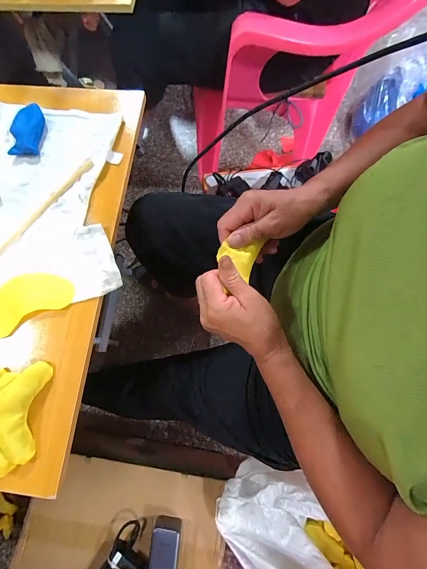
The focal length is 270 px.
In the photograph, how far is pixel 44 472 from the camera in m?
0.305

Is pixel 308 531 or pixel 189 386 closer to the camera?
pixel 308 531

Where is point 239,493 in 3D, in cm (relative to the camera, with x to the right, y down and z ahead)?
(4.3, 37.8, 50.9)

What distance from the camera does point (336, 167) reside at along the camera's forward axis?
0.334 meters

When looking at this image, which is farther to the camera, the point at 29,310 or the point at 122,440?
the point at 122,440

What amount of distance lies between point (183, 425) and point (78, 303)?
19.16 inches

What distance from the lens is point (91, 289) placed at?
36.1 cm

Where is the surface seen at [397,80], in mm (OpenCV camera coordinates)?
(606, -683, 962)

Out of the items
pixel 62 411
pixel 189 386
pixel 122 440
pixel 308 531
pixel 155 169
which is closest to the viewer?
pixel 62 411

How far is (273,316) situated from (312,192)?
0.147 m

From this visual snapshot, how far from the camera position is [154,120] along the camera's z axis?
1.042 m

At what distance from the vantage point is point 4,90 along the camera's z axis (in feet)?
1.508

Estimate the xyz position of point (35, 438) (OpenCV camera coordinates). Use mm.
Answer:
(-214, 183, 312)

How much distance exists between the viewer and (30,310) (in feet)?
1.135

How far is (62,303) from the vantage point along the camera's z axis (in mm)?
353

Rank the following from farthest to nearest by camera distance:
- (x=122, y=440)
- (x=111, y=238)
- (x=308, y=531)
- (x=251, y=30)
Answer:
(x=122, y=440)
(x=308, y=531)
(x=251, y=30)
(x=111, y=238)

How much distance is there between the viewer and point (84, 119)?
1.436 ft

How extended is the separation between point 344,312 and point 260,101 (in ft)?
2.163

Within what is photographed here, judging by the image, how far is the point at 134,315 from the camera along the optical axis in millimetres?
836

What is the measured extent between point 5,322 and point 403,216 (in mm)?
442

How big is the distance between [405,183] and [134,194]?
2.857 feet

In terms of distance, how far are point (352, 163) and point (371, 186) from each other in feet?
0.335

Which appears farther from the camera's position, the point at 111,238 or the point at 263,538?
the point at 263,538
